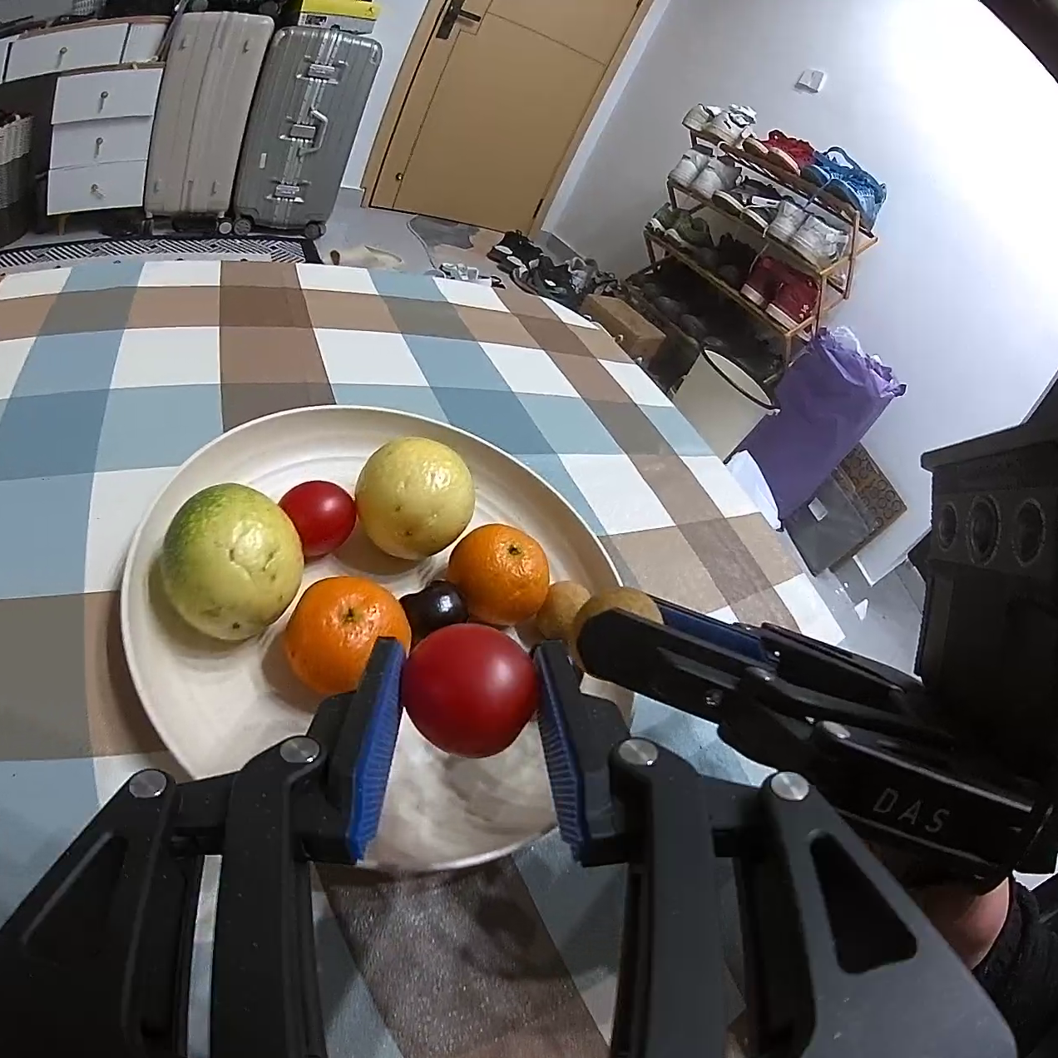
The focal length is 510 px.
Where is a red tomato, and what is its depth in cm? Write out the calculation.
Pixel: (467, 681)
Edges: (414, 649), (522, 728)
Size in the image = sqrt((522 - 414)^2 + (728 - 649)^2) = 134 px
Real size: about 3.0 cm
Distance from the camera = focal length * real size / size in the image = 510 * 3.0 / 134 = 11.4 cm
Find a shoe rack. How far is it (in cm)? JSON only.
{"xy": [837, 279], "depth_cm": 108.6}
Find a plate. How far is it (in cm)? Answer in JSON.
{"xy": [217, 704], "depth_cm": 14.7}
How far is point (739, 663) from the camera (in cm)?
11.3
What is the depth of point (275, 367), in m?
0.281
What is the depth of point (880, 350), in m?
1.093
